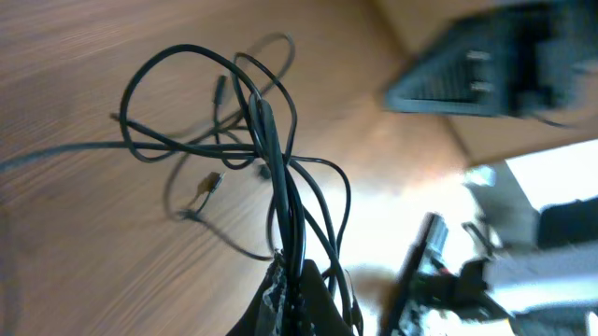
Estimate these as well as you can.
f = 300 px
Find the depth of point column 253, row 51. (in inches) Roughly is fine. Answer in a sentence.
In camera coordinates, point column 253, row 51 has a depth of 20 inches.
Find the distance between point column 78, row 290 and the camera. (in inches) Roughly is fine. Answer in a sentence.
Looking through the camera, point column 78, row 290 is about 11 inches away.
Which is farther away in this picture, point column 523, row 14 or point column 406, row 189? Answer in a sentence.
In terms of distance to the camera, between point column 523, row 14 and point column 406, row 189 the larger belongs to point column 406, row 189.
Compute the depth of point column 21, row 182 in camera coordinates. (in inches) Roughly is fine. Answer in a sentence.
The depth at point column 21, row 182 is 11 inches.
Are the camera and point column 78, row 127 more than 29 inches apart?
No
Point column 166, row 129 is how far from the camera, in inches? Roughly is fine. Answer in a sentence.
The distance between the lens and point column 166, row 129 is 15 inches.
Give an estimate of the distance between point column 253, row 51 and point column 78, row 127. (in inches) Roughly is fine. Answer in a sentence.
distance from point column 253, row 51 to point column 78, row 127 is roughly 11 inches
